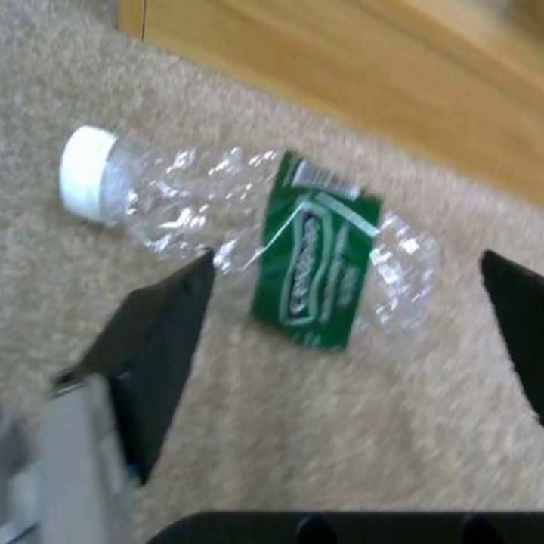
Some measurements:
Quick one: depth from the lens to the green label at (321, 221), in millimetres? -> 162mm
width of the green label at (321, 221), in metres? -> 0.046m
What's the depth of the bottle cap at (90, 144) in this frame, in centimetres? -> 15.6cm
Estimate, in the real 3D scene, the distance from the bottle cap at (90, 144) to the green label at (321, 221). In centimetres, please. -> 10.2cm
